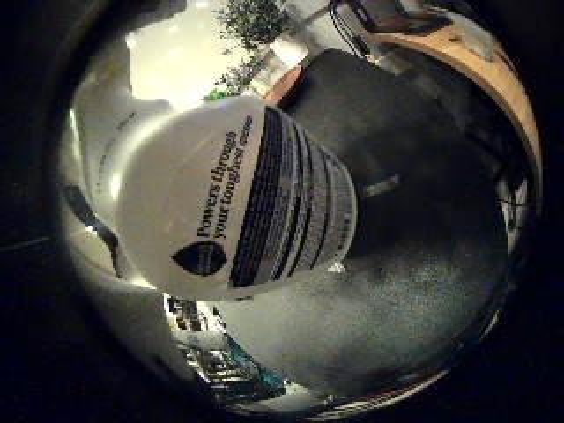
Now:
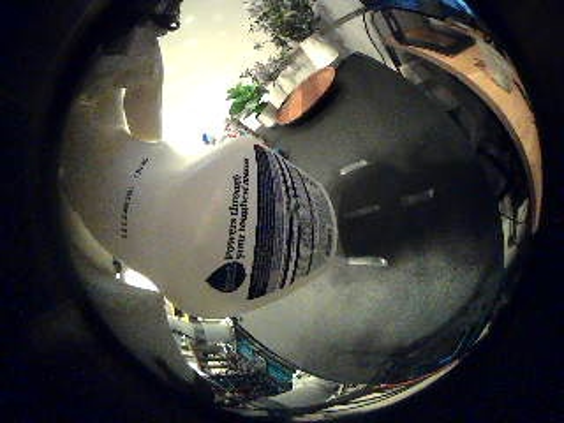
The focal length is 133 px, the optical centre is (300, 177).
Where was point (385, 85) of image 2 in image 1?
[349, 71]
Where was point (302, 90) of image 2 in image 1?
[275, 90]
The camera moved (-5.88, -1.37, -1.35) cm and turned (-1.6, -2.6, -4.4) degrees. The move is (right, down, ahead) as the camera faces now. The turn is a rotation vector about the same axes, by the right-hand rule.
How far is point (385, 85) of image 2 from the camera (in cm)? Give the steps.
Same point in image 1: (349, 71)
Lens distortion: too large to triangulate
Estimated depth: about 22.1 cm
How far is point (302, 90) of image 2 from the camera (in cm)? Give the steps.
Same point in image 1: (275, 90)
Lens distortion: too large to triangulate
Estimated depth: about 45.3 cm
